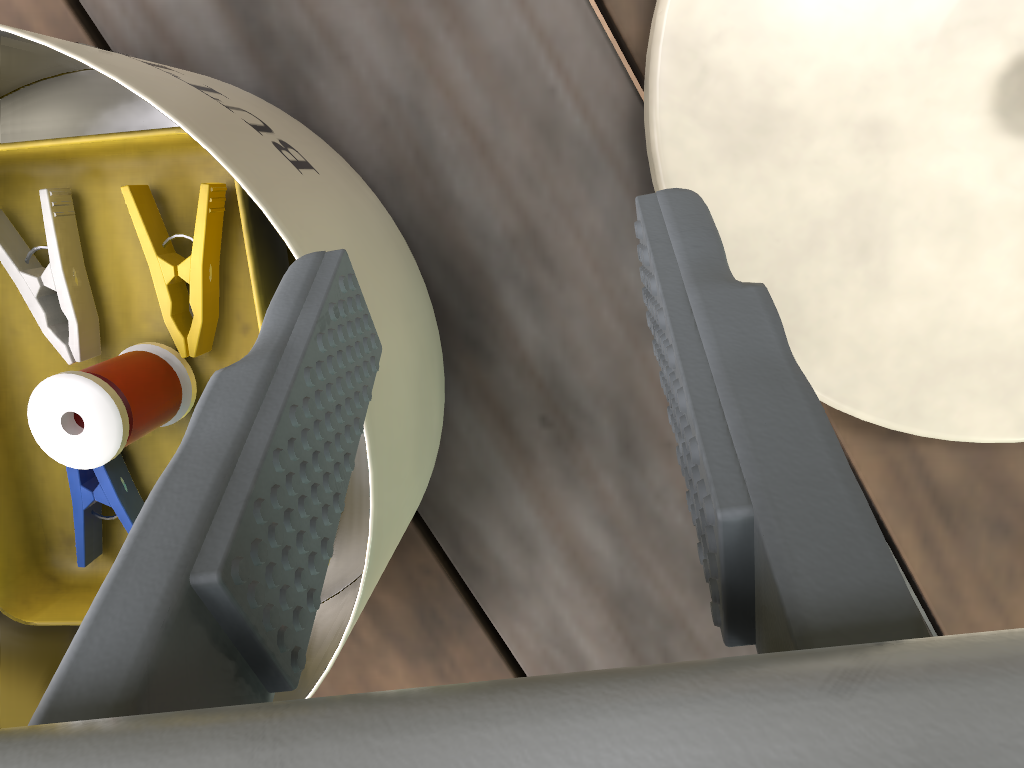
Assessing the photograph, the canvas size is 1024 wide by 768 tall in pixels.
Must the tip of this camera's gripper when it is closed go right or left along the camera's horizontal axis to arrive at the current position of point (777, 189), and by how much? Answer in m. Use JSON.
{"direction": "right", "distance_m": 0.074}

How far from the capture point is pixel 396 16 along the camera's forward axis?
0.226 metres

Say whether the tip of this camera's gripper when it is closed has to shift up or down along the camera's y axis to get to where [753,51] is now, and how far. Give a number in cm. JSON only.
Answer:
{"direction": "up", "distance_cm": 6.2}

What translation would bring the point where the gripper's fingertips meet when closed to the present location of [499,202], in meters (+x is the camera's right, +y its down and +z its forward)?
(-0.002, -0.030, 0.092)

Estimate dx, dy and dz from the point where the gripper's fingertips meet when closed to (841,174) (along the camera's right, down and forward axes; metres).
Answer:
(0.090, -0.031, 0.063)

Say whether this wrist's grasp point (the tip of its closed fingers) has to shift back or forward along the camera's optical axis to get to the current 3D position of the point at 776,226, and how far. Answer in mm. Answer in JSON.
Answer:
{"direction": "forward", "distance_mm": 69}

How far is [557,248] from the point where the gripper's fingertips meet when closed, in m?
0.097

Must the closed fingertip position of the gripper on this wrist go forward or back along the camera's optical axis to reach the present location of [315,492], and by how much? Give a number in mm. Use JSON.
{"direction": "back", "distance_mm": 40}

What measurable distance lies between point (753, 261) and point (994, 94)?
0.233ft

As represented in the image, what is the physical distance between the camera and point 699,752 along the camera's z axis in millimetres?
42

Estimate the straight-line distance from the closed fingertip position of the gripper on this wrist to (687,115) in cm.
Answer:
9.4

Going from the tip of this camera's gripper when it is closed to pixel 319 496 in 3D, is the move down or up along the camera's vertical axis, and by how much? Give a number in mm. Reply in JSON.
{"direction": "down", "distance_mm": 40}

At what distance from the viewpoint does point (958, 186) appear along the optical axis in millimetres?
205

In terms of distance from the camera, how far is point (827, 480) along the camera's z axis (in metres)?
0.071

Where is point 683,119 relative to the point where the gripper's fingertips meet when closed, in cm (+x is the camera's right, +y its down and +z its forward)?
(4.8, -4.6, 6.5)

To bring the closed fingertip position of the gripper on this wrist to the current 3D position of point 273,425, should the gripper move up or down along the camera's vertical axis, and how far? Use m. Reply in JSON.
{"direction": "down", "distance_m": 0.030}

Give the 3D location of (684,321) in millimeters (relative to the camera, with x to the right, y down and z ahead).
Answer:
(21, -8, 96)

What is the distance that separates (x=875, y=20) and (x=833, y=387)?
9.7 cm

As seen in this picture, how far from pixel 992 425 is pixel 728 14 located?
0.136m

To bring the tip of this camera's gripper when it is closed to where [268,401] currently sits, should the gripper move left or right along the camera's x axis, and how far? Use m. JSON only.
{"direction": "left", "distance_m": 0.030}
